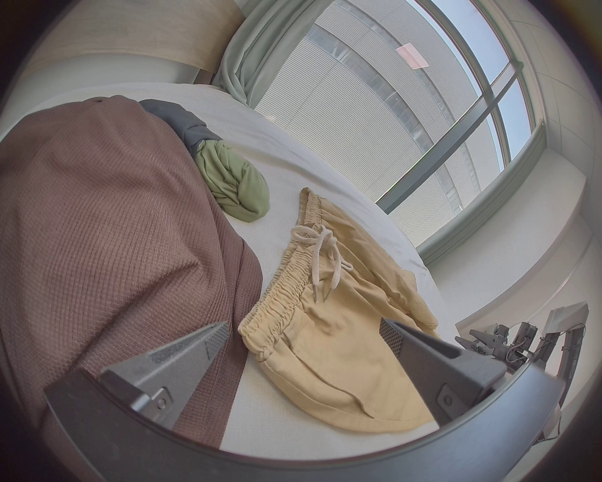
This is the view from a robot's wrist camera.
Of pixel (195, 273) and pixel (403, 109), which has the smaller depth?
Answer:
Looks like pixel (195, 273).
Of pixel (394, 288) and pixel (229, 125), which has the smaller depth?
Answer:
Looks like pixel (394, 288).
Of pixel (254, 261) and pixel (297, 142), which has the smaller depth?
Answer:
Looks like pixel (254, 261).
is the camera less than 0.1m away from pixel (241, 207)
(Y/N)
Answer:
N
How far is pixel (241, 207) from pixel (394, 288)? Round it.
Answer:
About 0.28m.
Distance, pixel (297, 142) to pixel (195, 273)? Round it.
Answer:
About 0.90m apart.
